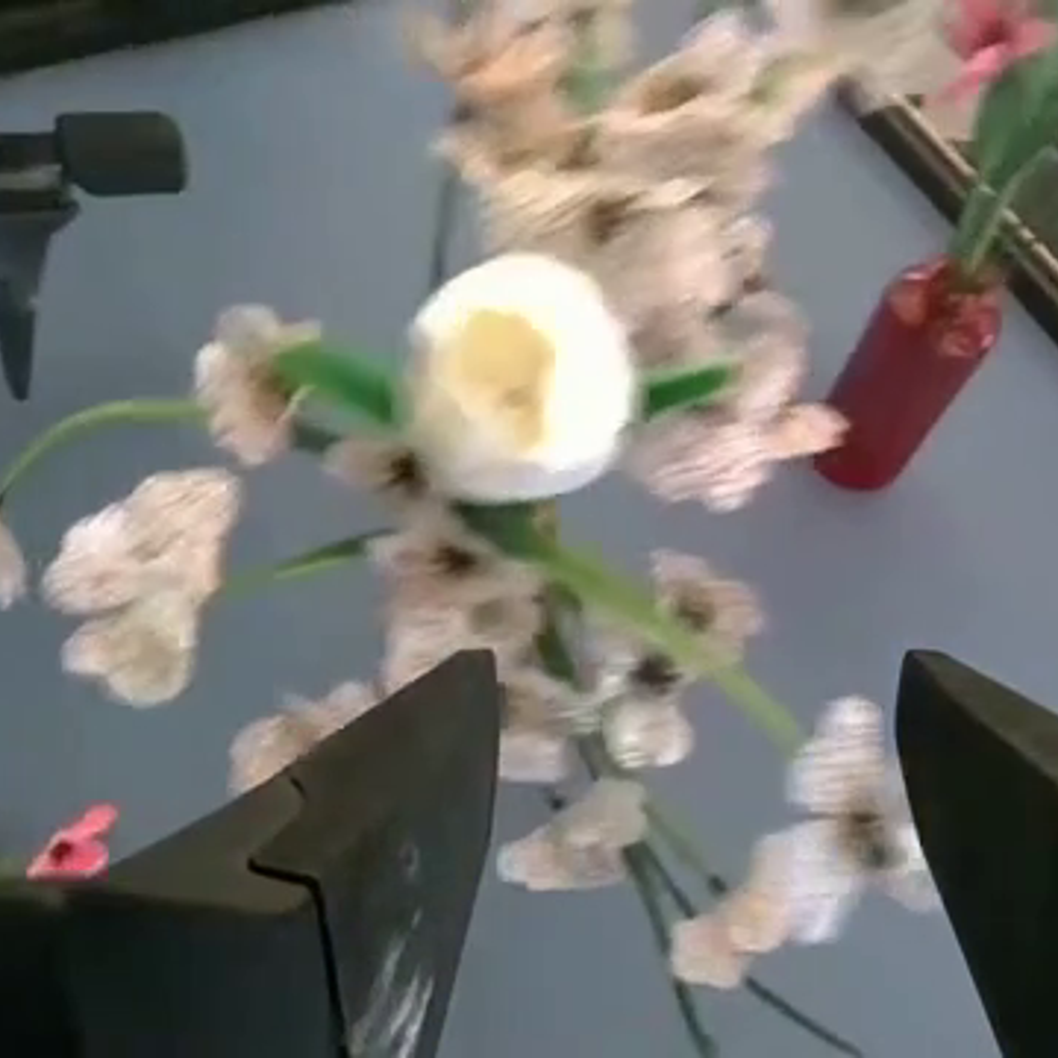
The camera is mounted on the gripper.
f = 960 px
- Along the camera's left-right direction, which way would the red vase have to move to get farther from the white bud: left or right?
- right
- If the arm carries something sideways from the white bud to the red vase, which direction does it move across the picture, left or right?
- right
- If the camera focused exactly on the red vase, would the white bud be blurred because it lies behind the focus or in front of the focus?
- in front of the focus
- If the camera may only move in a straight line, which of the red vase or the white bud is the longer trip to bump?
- the red vase
